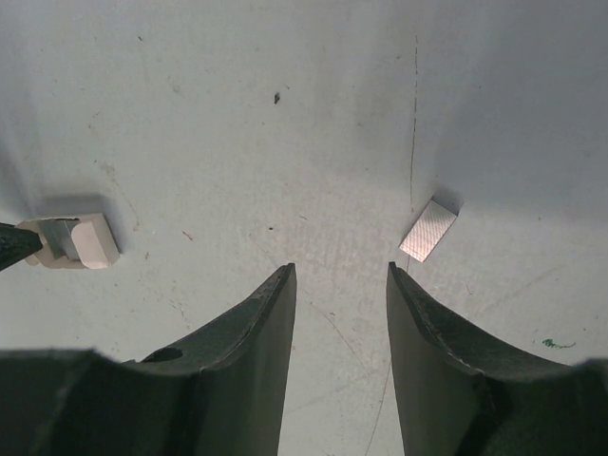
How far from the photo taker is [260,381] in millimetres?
83

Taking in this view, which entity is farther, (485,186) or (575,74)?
(485,186)

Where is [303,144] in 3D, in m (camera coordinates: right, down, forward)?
(0.000, -0.036, 0.178)

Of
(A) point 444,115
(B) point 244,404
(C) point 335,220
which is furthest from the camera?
(C) point 335,220

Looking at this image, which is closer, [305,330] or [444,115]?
[444,115]

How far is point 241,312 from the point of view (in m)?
0.10

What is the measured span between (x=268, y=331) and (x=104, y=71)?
17.7 cm

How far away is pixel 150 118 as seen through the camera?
0.21 m

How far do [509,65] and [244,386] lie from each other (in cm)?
13.0

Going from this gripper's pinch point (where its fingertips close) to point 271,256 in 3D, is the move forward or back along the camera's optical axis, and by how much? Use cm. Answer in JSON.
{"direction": "forward", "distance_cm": 6.1}

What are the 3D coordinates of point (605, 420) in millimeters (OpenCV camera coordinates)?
(23, 15, 29)

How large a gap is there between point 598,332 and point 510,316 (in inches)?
1.33

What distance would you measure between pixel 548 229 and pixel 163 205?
18.6cm

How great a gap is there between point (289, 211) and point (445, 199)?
72 millimetres

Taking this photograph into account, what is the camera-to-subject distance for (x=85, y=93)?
0.718 feet

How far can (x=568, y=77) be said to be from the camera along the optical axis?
126 mm

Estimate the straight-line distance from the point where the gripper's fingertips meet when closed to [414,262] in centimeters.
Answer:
4.6

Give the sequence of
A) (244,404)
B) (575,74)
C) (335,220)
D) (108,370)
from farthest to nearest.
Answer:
(335,220), (575,74), (244,404), (108,370)

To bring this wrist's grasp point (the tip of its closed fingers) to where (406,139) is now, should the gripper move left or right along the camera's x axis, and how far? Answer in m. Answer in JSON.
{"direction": "right", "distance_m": 0.027}

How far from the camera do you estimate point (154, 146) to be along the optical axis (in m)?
0.21

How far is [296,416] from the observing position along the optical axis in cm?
25.4

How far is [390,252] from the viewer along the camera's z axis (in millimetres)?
181

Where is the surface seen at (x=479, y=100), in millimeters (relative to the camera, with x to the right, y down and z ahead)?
(63, -46, 141)

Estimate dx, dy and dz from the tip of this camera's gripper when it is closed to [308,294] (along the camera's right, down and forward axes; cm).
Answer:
(-1.1, 1.7, 6.1)

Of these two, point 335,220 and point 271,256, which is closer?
point 335,220

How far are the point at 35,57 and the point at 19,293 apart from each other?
18.7cm

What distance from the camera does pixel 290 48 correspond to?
16.3 centimetres
